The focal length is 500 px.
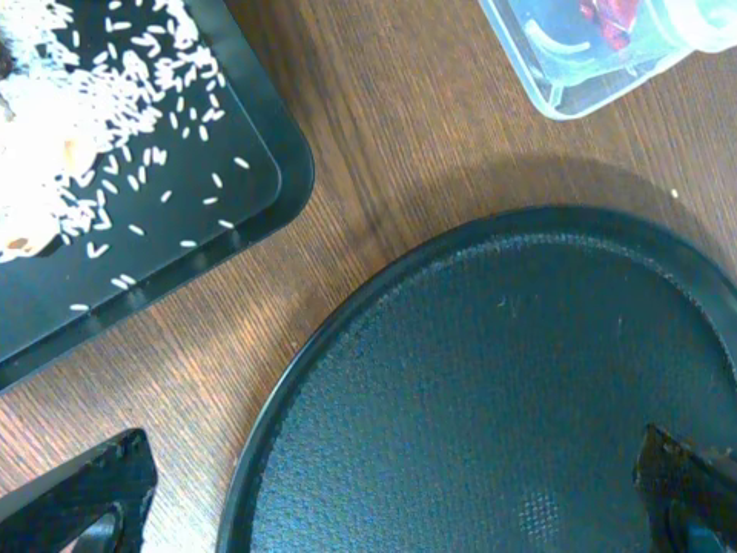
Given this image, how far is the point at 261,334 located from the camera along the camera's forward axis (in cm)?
24.3

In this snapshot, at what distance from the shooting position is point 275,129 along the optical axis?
0.229m

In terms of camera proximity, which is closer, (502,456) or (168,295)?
(168,295)

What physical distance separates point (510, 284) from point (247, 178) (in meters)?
0.147

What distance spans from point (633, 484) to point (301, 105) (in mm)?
300

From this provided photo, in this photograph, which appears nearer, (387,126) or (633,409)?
(387,126)

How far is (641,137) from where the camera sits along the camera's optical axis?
29.0cm

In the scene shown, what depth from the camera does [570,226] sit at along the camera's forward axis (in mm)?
270

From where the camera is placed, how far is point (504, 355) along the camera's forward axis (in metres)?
0.273

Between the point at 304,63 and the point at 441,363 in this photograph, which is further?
the point at 441,363

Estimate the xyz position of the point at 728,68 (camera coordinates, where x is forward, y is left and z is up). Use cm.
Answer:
(30.2, -23.1, 13.3)

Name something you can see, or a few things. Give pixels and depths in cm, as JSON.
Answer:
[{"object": "black box", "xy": [238, 175], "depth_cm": 23.1}]

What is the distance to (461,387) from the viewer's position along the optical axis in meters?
0.267

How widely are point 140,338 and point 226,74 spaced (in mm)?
124

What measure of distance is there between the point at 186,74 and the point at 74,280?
0.329 feet

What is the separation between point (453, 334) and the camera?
0.264m

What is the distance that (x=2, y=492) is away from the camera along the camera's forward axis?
221 mm

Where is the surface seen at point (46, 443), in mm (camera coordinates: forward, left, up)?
(224, 139, -72)
